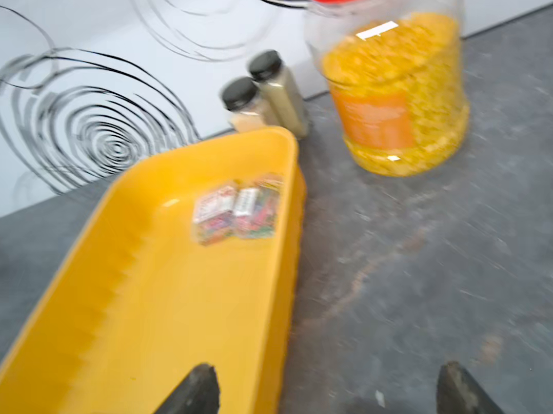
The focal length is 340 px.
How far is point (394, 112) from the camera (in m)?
0.30
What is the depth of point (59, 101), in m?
0.55
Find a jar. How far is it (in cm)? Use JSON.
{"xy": [386, 3], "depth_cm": 25.4}
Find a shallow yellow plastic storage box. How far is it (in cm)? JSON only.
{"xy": [154, 304], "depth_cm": 36.8}
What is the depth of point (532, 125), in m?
0.35
